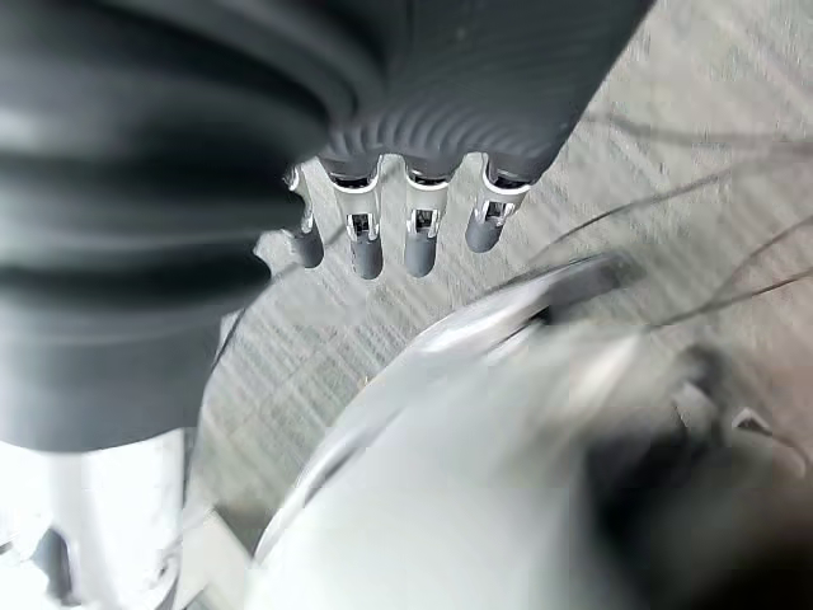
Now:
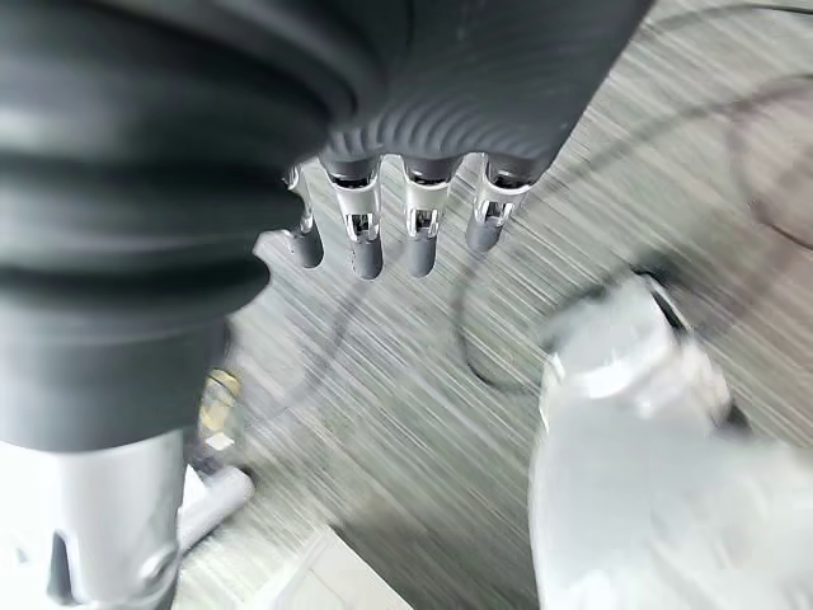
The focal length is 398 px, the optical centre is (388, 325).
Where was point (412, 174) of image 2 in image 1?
on the gripper
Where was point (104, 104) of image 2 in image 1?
on the gripper
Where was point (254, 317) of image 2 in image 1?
hidden
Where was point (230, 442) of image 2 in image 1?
hidden
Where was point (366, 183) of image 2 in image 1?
on the gripper
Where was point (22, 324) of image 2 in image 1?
on the gripper
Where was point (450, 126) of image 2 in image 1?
on the gripper
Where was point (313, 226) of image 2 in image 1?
on the gripper
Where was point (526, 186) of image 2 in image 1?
on the gripper
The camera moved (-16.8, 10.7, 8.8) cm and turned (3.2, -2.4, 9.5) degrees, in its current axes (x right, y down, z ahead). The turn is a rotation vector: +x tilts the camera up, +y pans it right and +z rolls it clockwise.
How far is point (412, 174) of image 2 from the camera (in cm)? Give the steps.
Same point in image 1: it moves with the camera, so can't triangulate
Estimated depth ≈ 13.4 cm
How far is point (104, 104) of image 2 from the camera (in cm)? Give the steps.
Same point in image 1: it moves with the camera, so can't triangulate
Estimated depth ≈ 3.8 cm
